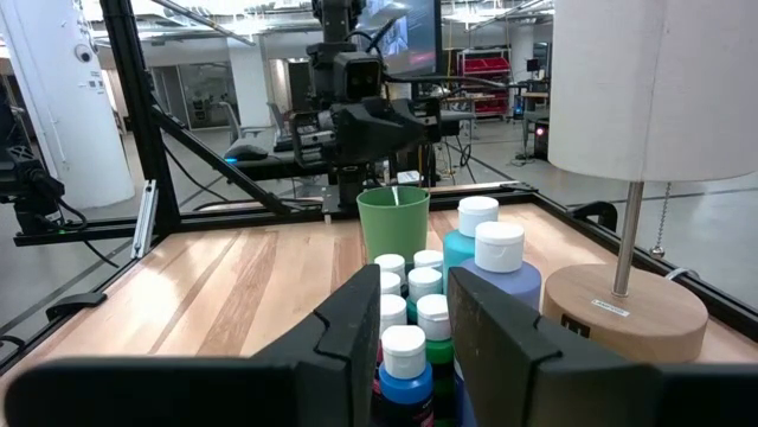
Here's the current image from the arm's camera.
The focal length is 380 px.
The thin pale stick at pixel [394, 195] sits thirty-eight centimetres from the gripper's fingertips.
